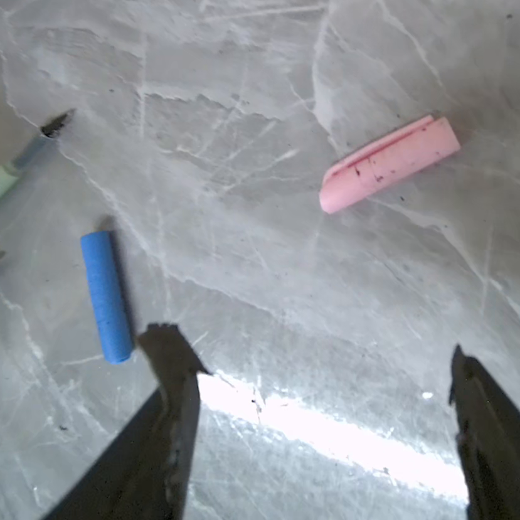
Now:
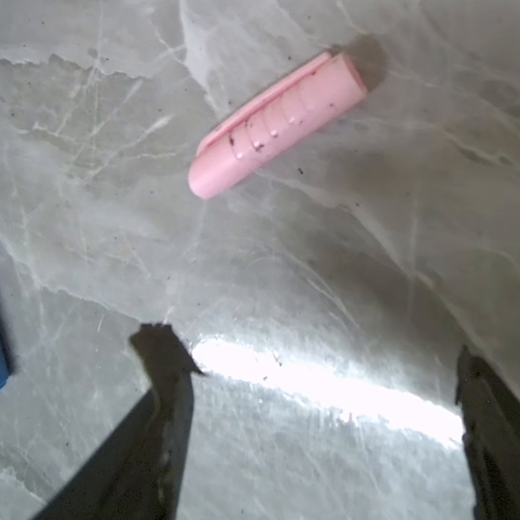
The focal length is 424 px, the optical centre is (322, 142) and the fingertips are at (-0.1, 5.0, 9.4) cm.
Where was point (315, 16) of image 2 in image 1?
[419, 88]
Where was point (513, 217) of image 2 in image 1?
out of view
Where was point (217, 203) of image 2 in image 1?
[332, 218]
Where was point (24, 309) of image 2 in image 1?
[152, 294]
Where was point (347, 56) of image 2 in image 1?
[448, 119]
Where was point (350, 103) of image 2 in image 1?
[450, 153]
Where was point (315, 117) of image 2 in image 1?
[424, 160]
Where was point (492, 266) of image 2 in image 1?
out of view
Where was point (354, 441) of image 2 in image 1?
[435, 408]
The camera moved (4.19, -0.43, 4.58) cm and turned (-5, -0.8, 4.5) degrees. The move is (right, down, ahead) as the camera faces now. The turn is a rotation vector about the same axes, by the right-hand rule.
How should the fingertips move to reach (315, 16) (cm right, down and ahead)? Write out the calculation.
In image 1: (419, 88)
Lens distortion: small
With the camera's turn undone = (419, 88) rotated by (5, 0.8, -4.5) degrees = (421, 42)
Disparity in x = 421 - 315 = 106 px
Pixels from centre = 421 - 322 = 99 px
Depth = (focal length * move right - pixels from centre * move ahead) / disparity = (424 * 4.19 - 99 * 4.58) / 106 = (1776.56 - 453.42) / 106 = 1323.14 / 106 = 12.5 cm
Right of the camera ≈ -0.2 cm
Down from the camera ≈ -3.5 cm
Offset = (right, down, depth) - fingertips = (-0.2, -3.5, 12.5) - (-0.1, 5.0, 9.4) = (-0.1, -8.5, 3.1) cm
Would closing now pinch that exact spot? no
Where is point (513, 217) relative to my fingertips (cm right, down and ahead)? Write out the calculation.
In image 1: out of view, so can't triangulate
Estimated depth ≈ 10.6 cm
Right of the camera = (x - centre x) * depth / focal length = (513 - 322) * 10.6 / 424 = 4.8 cm
Down from the camera = (y - centre y) * depth / focal length = (217 - 142) * 10.6 / 424 = 1.9 cm
Offset = (right, down, depth) - fingertips = (4.8, 1.9, 10.6) - (-0.1, 5.0, 9.4) = (4.9, -3.1, 1.2) cm
Would closing now pinch that exact spot? no
